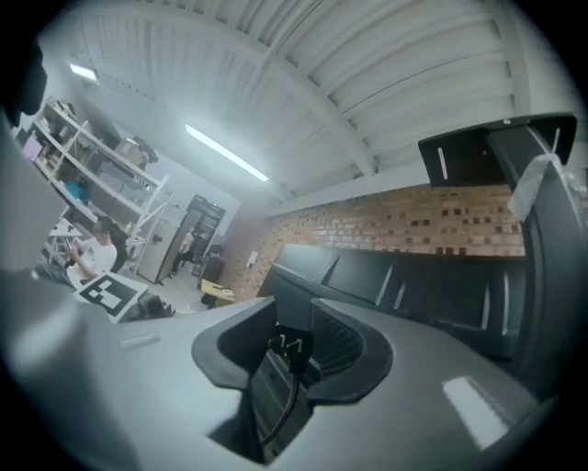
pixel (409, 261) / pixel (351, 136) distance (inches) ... 47.5
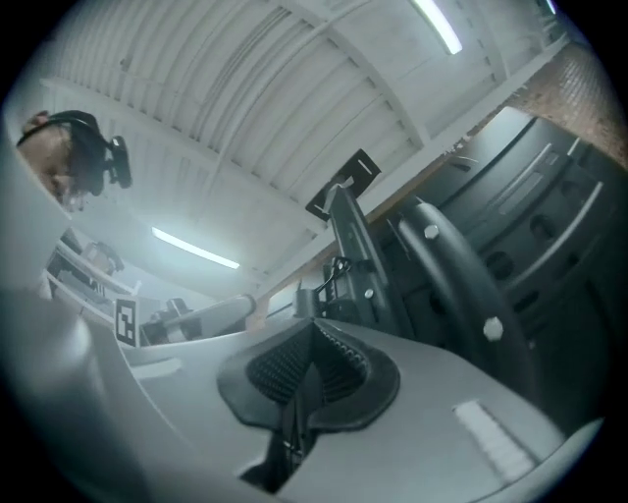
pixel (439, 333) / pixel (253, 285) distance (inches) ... 115.6
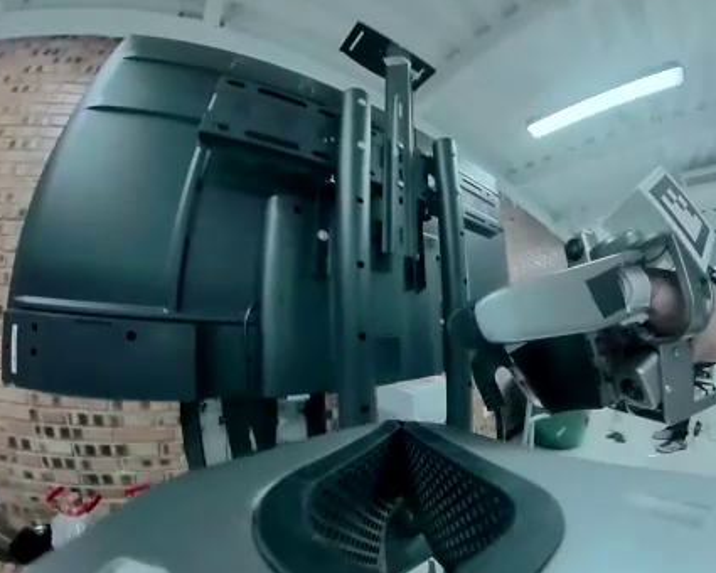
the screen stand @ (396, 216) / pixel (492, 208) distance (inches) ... 14.2
